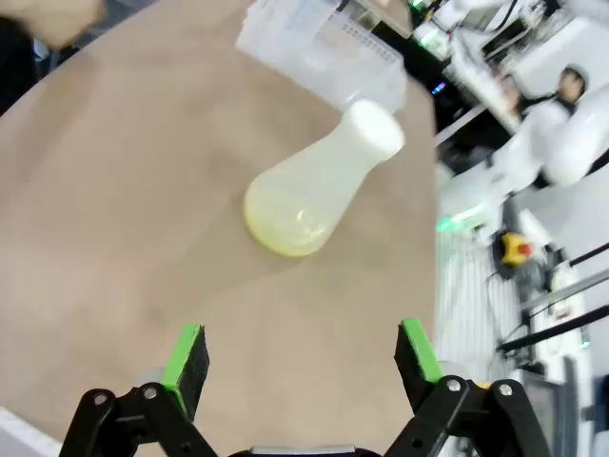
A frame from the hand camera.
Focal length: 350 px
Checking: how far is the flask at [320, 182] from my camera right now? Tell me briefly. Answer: Looks like 29.0 cm.
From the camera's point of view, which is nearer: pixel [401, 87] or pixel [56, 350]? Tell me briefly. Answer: Pixel [56, 350], I think.
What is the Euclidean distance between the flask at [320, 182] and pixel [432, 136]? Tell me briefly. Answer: roughly 51.4 cm
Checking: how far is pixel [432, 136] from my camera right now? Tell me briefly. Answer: Estimated at 69.3 cm.
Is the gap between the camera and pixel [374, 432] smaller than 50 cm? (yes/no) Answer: yes
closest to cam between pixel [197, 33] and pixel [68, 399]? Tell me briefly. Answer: Pixel [68, 399], I think.
